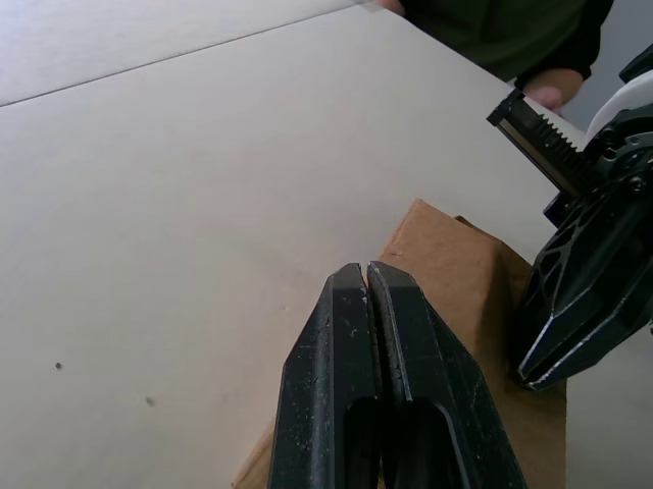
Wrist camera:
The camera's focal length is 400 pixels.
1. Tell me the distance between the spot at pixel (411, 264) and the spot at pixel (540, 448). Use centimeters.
5.6 centimeters
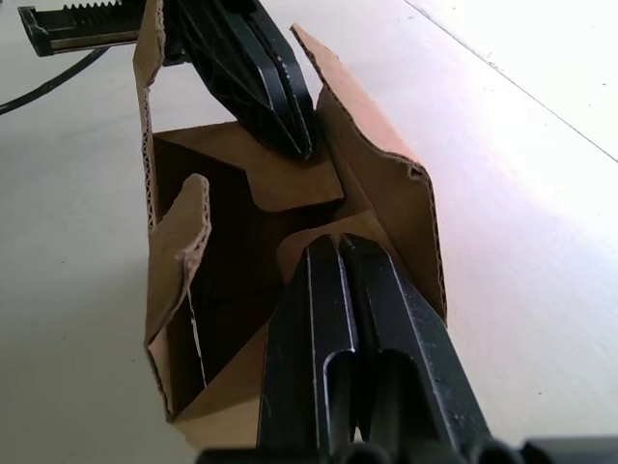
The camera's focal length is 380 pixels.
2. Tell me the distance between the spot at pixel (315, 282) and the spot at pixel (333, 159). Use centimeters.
6.3 centimeters
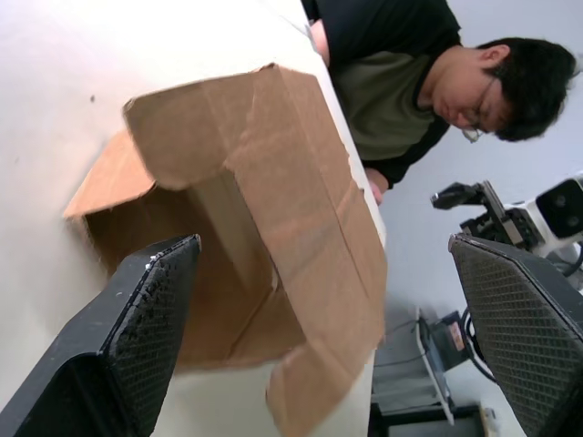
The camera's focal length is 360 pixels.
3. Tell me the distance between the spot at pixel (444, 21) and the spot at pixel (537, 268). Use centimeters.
94.2 centimeters
